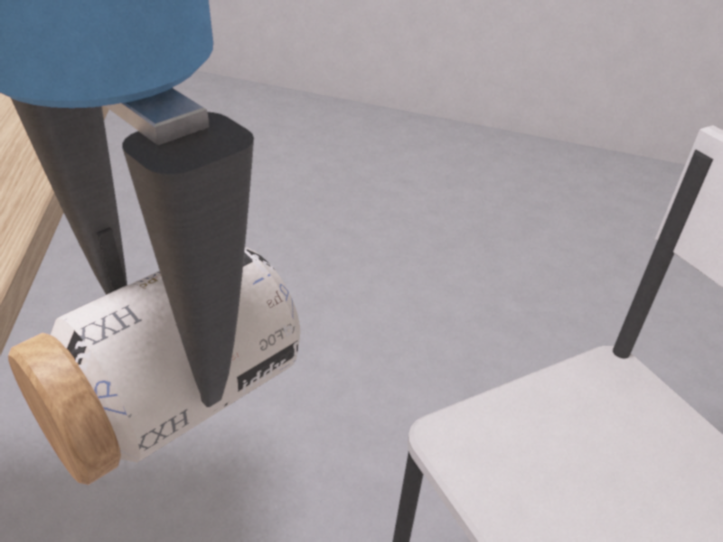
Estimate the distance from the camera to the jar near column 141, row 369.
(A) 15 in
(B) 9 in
(B)
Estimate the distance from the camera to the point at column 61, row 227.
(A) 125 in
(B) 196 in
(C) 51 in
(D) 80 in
(D)
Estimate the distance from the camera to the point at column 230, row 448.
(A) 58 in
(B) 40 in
(A)
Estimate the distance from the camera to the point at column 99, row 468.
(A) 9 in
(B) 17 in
(A)
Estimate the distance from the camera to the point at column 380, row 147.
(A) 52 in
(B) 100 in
(B)
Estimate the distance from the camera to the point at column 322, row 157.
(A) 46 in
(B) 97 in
(B)
